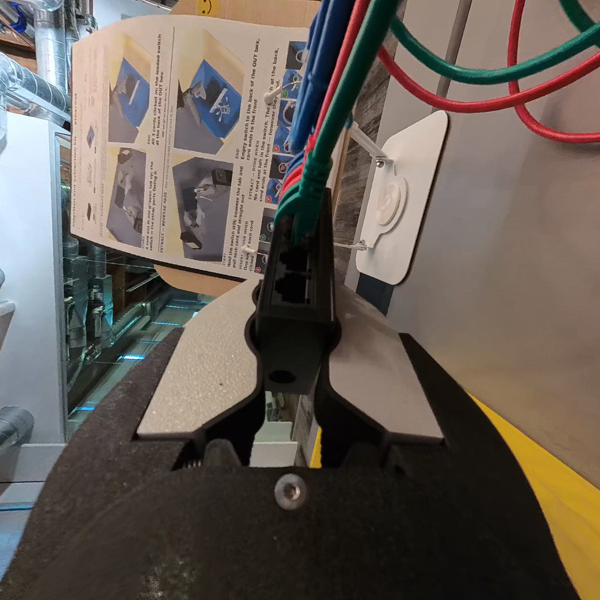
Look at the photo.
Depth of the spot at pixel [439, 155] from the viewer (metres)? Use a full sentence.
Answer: In this image, the depth of the spot at pixel [439, 155] is roughly 0.340 metres.
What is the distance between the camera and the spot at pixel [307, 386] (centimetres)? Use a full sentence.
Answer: The distance between the lens and the spot at pixel [307, 386] is 11.2 centimetres.
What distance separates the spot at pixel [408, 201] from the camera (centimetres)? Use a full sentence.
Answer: The spot at pixel [408, 201] appears at a camera distance of 38.8 centimetres.
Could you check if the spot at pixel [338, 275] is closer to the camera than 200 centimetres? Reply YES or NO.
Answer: YES
